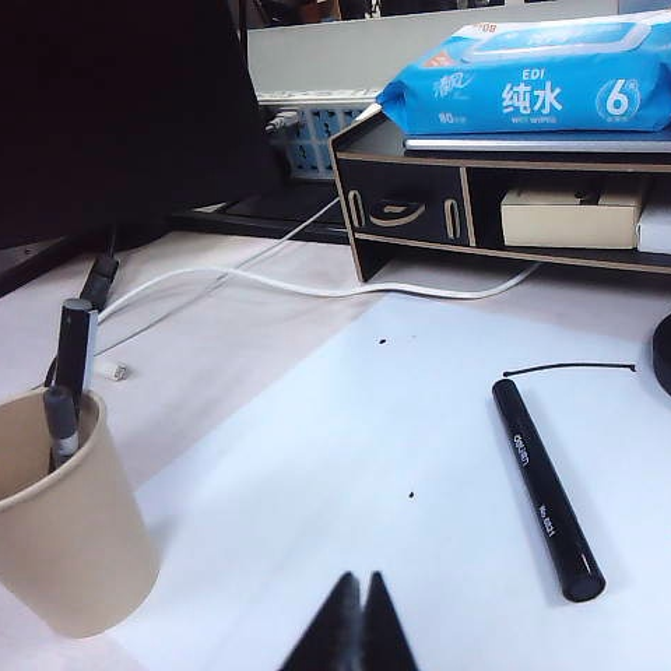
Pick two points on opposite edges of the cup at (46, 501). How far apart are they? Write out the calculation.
Physical size: about 11.1 cm
Edge pixels: (10, 400), (94, 634)
Size in the image = sqrt((94 - 10)^2 + (634 - 400)^2) = 249 px
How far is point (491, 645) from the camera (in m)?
0.26
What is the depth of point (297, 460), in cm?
36.1
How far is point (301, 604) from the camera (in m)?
0.28
